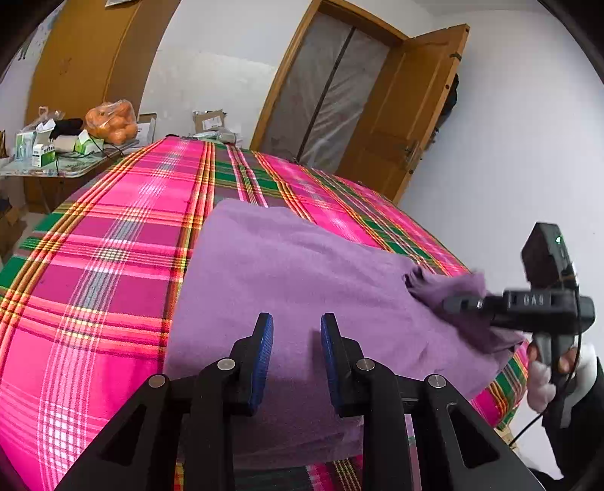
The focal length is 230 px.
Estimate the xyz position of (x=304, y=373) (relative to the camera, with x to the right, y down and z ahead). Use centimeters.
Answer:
(0.1, 6.6, 10.8)

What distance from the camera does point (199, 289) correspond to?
131 mm

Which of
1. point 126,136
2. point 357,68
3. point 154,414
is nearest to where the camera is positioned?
point 154,414

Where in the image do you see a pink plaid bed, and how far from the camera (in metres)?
[112,241], 0.150 metres

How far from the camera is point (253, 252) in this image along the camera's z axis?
173mm

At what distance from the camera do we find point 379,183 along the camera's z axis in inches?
53.73

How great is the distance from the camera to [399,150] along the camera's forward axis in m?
1.21

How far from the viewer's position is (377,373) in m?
0.07

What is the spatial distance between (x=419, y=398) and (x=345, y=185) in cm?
65.2

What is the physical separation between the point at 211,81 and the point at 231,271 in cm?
173.7

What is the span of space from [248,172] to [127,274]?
0.34m

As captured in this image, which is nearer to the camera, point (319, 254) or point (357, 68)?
point (319, 254)

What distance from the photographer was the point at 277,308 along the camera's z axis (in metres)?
0.14

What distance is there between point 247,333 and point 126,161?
14.66 inches

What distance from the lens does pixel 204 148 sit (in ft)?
1.66

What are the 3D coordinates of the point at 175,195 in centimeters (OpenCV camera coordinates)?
(-15.5, -6.4, 25.5)

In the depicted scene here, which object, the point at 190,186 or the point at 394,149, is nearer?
the point at 190,186

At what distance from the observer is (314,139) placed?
1944 millimetres
